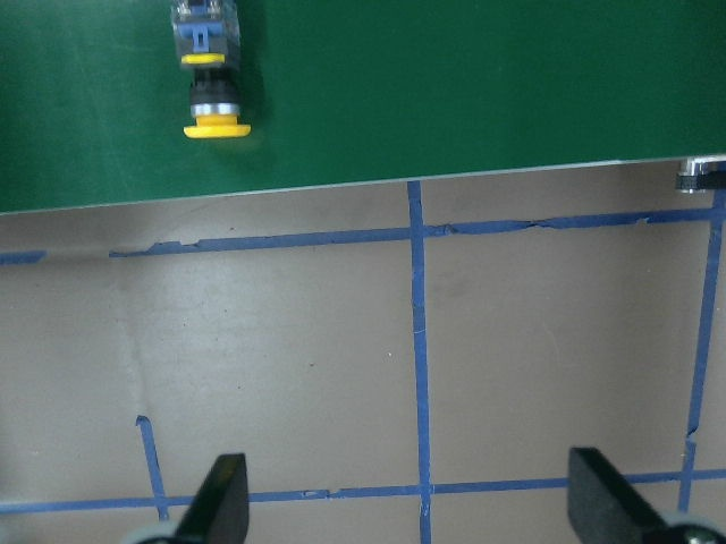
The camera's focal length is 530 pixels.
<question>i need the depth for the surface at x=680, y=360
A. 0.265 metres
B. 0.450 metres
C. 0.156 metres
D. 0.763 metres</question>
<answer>B</answer>
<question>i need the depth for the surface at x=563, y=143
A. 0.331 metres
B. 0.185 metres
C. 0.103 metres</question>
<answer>A</answer>
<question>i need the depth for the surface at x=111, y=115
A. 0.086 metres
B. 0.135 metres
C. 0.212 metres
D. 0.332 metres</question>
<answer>D</answer>
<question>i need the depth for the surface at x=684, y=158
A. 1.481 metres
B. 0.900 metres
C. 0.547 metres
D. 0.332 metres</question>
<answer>D</answer>
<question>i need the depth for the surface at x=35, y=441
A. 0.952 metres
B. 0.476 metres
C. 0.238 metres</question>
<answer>B</answer>
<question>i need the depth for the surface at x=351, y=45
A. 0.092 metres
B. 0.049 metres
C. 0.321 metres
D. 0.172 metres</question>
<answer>C</answer>
